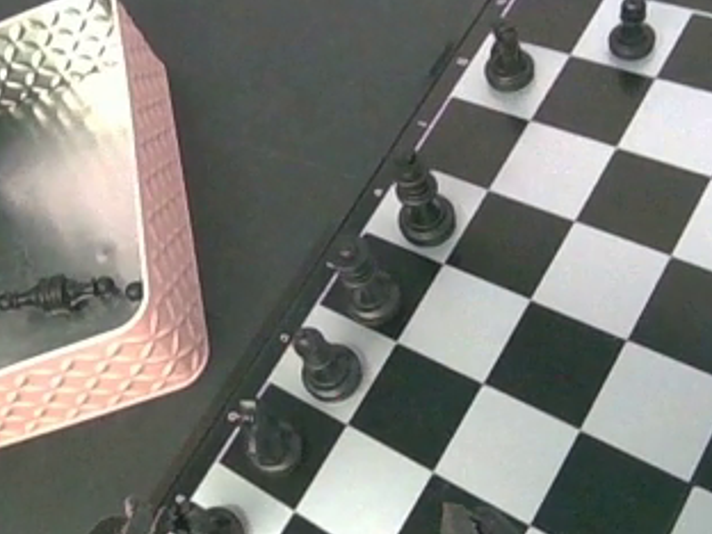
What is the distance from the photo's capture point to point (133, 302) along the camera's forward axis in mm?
342

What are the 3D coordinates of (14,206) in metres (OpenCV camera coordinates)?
(-0.152, -0.027, 0.385)

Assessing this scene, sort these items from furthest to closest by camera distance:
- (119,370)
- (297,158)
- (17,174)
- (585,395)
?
(17,174) → (297,158) → (119,370) → (585,395)

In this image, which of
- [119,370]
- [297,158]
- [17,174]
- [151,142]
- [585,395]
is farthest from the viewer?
[17,174]

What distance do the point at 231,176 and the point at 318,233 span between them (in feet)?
0.17

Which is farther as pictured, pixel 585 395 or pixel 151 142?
pixel 151 142

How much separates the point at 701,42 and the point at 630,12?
32 millimetres

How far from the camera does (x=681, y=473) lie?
0.839 feet

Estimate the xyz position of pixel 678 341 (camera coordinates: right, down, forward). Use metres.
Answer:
(0.095, 0.022, 0.273)

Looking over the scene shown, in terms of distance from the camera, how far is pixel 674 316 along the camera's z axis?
27.7cm

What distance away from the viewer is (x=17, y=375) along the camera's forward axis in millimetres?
288

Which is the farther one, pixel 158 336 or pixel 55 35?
pixel 55 35

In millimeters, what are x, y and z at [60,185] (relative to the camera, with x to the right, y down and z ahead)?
(-130, -36, 382)

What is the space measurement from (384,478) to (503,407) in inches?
1.65

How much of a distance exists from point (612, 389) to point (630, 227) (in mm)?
55

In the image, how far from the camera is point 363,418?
28.5 cm

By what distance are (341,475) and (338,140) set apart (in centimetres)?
14.1

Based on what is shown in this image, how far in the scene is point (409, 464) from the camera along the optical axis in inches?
10.83

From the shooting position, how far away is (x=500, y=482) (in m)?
0.27

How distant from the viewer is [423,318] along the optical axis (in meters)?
0.30

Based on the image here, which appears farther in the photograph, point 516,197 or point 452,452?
point 516,197

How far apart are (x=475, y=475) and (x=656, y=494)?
4.9 cm

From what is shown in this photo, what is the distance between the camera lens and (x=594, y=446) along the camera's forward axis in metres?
0.26
